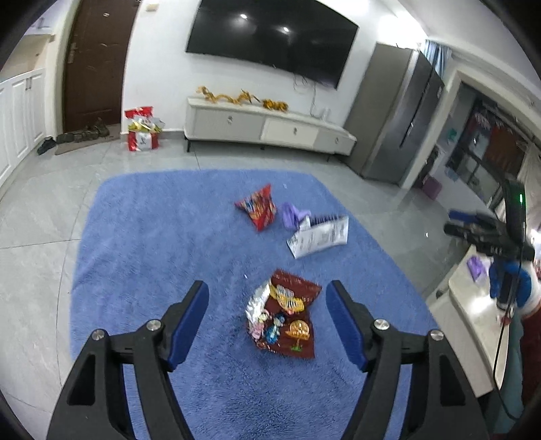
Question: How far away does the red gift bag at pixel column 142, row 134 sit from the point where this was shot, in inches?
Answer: Around 51.1 in

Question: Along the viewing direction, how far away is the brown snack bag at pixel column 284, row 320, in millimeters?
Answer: Around 230 mm

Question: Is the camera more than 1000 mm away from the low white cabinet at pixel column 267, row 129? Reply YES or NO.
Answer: YES

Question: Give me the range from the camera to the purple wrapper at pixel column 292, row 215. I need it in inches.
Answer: Around 15.9 in

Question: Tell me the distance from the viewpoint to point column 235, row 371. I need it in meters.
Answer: Around 0.179 m

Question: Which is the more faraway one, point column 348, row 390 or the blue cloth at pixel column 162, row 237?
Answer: The blue cloth at pixel column 162, row 237

